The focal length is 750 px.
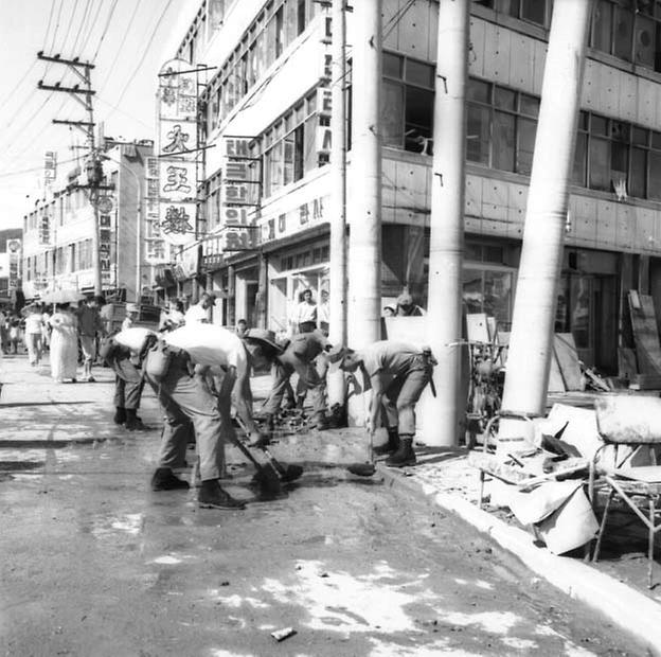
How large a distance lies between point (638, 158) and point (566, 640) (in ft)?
65.0

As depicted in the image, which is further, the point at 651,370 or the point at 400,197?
the point at 651,370

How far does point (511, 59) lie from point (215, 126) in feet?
43.4

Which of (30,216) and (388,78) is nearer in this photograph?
(388,78)

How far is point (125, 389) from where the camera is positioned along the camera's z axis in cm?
1072

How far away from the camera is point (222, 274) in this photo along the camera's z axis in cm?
2791

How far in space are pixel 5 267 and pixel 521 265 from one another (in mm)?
73762

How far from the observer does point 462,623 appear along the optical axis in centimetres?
397

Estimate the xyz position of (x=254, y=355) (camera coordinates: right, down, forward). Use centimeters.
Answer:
(-82, 29, 815)

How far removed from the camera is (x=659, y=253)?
21.3 metres

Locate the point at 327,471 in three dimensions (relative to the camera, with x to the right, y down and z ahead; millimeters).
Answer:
(-28, 1511, 7973)

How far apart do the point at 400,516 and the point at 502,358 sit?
489 centimetres

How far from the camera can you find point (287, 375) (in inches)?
422

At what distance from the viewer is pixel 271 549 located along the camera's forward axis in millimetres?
5188

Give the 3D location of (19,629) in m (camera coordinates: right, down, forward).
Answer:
(-1.53, 1.48, 3.70)

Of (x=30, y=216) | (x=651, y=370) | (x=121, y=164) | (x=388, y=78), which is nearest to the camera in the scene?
(x=388, y=78)

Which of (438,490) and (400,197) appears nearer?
(438,490)

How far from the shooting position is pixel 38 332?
2130cm

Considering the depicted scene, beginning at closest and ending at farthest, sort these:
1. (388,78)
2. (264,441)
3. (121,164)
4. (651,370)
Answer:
(264,441)
(388,78)
(651,370)
(121,164)

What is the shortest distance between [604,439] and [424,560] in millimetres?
1458

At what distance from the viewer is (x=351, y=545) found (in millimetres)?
5367

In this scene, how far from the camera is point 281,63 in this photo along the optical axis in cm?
2000

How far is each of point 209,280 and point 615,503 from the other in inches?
978
